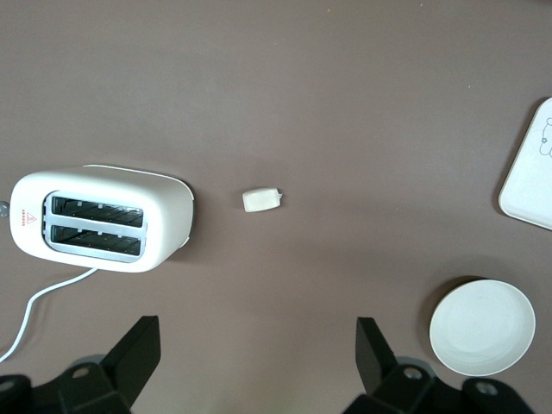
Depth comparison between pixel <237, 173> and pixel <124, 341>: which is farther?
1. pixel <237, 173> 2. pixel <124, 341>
1

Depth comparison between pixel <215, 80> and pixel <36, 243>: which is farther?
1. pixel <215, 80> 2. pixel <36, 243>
1

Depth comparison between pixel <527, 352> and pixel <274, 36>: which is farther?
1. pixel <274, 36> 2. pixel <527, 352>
2

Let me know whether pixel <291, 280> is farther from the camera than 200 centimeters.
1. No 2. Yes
1

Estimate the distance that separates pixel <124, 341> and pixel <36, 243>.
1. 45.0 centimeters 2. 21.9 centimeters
1

